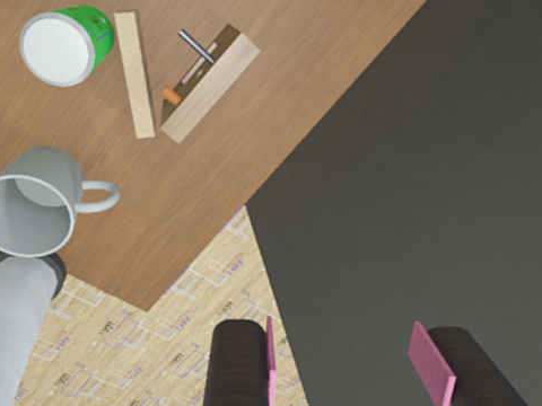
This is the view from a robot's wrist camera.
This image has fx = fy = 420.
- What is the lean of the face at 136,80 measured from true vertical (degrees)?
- 90°
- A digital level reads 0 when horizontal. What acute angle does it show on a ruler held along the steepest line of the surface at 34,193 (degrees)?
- 1°
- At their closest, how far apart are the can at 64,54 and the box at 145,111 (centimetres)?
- 0.9 centimeters
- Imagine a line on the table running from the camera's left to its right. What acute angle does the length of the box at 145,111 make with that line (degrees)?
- 88°
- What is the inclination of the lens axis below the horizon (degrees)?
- 60°
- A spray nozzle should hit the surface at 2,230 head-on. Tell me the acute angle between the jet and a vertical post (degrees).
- 87°
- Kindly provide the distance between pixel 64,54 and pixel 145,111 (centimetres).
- 11.5 centimeters
